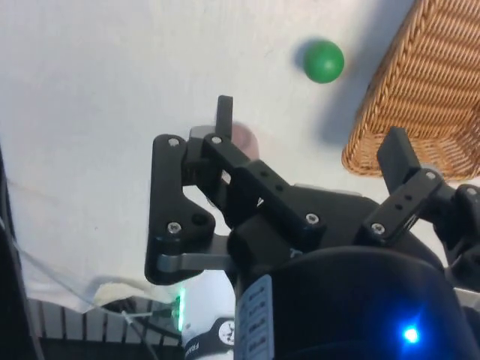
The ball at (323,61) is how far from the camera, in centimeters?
Estimated at 47.6 cm.
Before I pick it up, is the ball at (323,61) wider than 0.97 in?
yes
